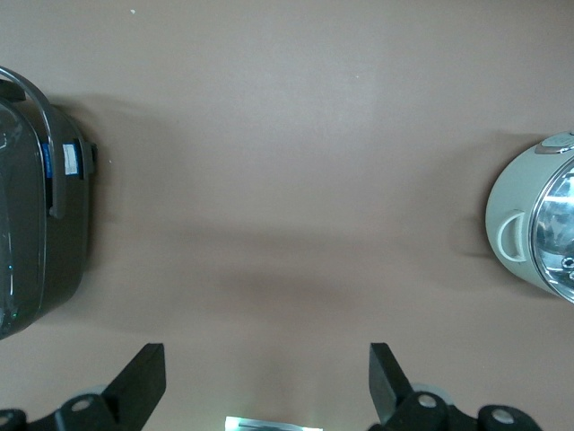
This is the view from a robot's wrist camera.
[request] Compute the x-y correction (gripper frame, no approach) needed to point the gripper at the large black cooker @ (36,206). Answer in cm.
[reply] Move the gripper 32.8 cm to the left and 5.3 cm up.
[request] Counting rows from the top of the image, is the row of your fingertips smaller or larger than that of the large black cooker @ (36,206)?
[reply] The row number is larger for the fingertips.
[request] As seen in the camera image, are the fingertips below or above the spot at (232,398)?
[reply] The fingertips appear above the spot at (232,398) in the camera image.
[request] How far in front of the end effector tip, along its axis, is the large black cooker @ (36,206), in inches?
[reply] About 11.8 in, forward only.
